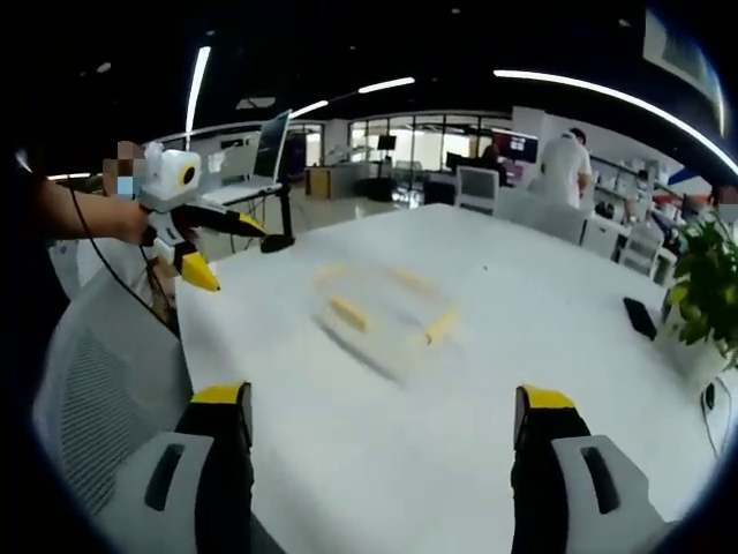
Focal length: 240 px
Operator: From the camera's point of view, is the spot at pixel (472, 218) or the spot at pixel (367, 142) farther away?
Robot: spot at pixel (367, 142)
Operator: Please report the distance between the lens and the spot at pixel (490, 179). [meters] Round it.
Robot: 2.1
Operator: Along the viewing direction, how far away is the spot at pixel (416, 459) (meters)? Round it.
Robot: 0.2
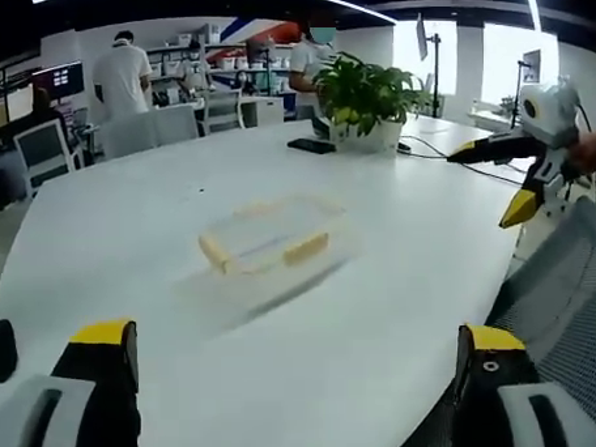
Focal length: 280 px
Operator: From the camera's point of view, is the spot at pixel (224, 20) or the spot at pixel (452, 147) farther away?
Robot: spot at pixel (224, 20)
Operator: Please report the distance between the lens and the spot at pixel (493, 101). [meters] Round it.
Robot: 3.9
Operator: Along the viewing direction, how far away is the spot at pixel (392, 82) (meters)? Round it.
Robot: 0.7
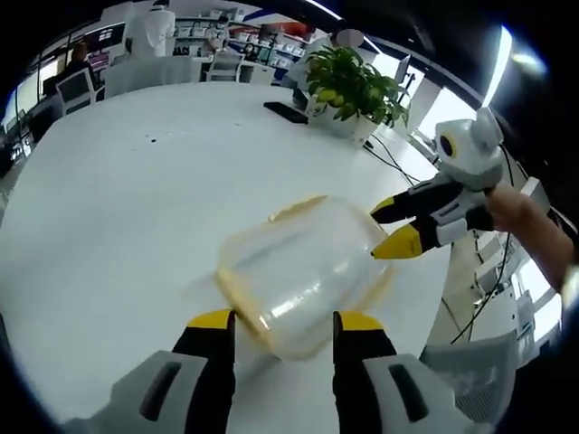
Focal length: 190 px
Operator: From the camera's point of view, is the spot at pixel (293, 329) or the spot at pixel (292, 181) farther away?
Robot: spot at pixel (292, 181)
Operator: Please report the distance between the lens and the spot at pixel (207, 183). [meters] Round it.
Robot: 0.3
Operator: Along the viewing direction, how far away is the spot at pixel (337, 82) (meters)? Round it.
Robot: 0.5
